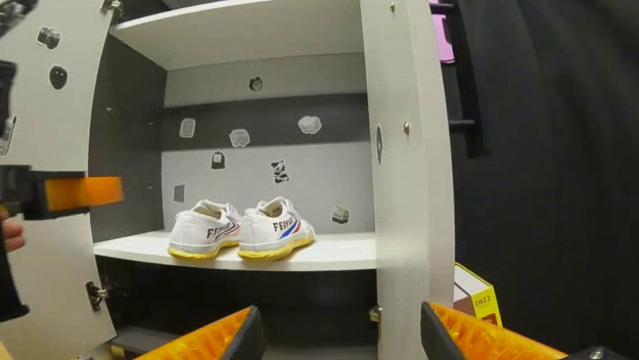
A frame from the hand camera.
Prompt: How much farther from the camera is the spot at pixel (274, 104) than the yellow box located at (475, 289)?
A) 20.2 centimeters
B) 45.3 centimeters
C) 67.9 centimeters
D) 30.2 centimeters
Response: D

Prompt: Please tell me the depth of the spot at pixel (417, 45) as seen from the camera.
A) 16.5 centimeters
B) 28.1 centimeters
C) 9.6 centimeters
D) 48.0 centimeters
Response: A

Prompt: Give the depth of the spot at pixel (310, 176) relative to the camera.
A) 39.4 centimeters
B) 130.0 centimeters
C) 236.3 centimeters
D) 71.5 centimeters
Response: D

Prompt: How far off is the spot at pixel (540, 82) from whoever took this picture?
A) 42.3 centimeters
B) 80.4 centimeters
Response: B

